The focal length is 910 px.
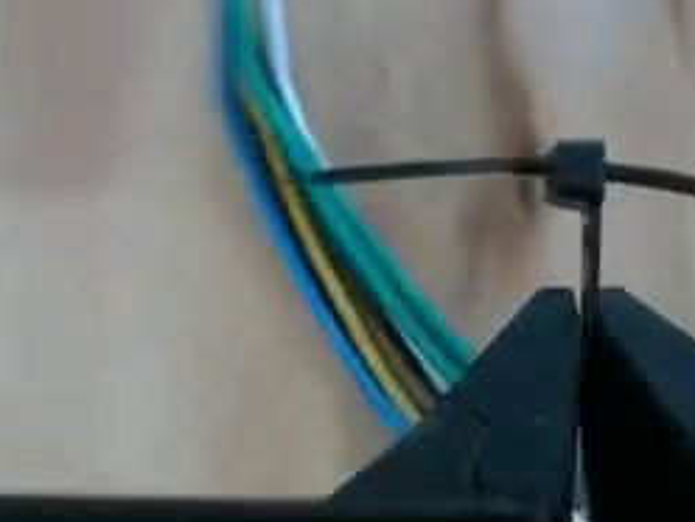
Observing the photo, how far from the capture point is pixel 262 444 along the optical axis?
0.527 ft

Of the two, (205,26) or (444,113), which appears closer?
(444,113)

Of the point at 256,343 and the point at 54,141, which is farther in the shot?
the point at 54,141

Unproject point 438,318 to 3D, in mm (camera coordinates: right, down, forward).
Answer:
(15, 9, 151)

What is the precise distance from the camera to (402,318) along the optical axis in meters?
0.15

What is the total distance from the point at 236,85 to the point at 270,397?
2.54 inches

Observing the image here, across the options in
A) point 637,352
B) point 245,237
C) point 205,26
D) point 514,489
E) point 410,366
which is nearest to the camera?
point 514,489

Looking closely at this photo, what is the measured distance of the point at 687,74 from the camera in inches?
5.69

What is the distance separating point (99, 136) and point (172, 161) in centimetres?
2.1

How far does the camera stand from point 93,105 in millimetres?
204

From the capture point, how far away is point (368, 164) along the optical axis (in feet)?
0.55

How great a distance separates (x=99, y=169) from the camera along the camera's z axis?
19.8cm

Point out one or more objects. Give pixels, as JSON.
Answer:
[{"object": "ziptie strip", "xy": [587, 259]}, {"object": "cables", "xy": [295, 197]}]

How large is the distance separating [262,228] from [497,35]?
5.7cm

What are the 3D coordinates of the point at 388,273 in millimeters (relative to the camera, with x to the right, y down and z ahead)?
(7, 2, 157)

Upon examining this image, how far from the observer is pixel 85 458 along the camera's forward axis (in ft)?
0.58

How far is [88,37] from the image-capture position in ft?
0.70

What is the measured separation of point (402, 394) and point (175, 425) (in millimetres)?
44
